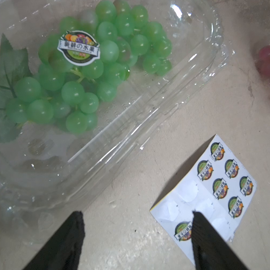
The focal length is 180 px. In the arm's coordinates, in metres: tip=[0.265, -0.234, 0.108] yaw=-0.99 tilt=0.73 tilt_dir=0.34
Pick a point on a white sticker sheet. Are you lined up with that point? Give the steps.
White sticker sheet: pixel (210, 186)
Where the gripper would land if lowered vertically: (120, 194)
Gap right in the image ≈ 0.098 m
Gap up in the image ≈ 0.006 m
Image right, in the arm's axes = (cos(yaw), sin(yaw)) = (cos(-0.99), sin(-0.99)) = (0.549, -0.836)
Image up, in the arm's axes = (-sin(yaw), cos(yaw)) = (0.836, 0.549)
Move = gap right × image right + gap up × image up = 0.098 × (0.549, -0.836) + 0.006 × (0.836, 0.549) = (0.059, -0.079) m
New position = tip + move = (0.265, -0.234) + (0.059, -0.079) = (0.324, -0.313) m
Length of the move = √(0.059² + (-0.079)²) = 0.099 m
Lined up (within 0.02 m)? 0.099 ≥ 0.02, so no
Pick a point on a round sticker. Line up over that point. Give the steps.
Round sticker: pixel (78, 48)
Where the gripper would land if lowered vertically: (120, 194)
Gap right in the image ≈ -0.037 m
Gap up in the image ≈ 0.093 m
Image right, in the arm's axes = (cos(yaw), sin(yaw)) = (cos(-0.99), sin(-0.99)) = (0.549, -0.836)
Image up, in the arm's axes = (-sin(yaw), cos(yaw)) = (0.836, 0.549)
Move = gap right × image right + gap up × image up = -0.037 × (0.549, -0.836) + 0.093 × (0.836, 0.549) = (0.057, 0.082) m
New position = tip + move = (0.265, -0.234) + (0.057, 0.082) = (0.322, -0.152) m
Length of the move = √(0.057² + 0.082²) = 0.100 m
Lined up before the move (within 0.02 m)? 0.100 ≥ 0.02, so no
